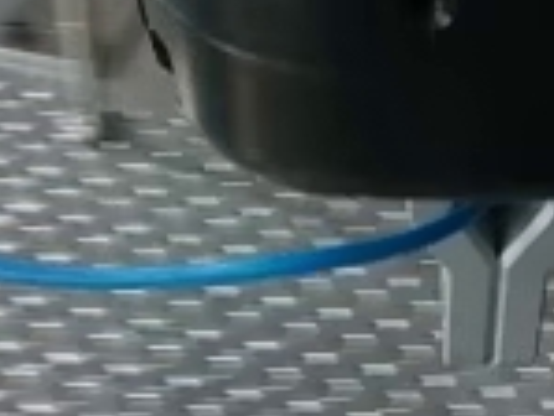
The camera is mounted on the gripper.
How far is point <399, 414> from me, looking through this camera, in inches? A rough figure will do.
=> Approx. 14 in.
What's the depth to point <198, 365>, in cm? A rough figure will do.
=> Approx. 37 cm.
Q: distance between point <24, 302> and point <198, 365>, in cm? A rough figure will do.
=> Approx. 6 cm.
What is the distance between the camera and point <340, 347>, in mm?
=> Approx. 376 mm.
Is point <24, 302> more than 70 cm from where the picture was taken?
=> No.
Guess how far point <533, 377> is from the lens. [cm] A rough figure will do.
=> Approx. 36 cm.
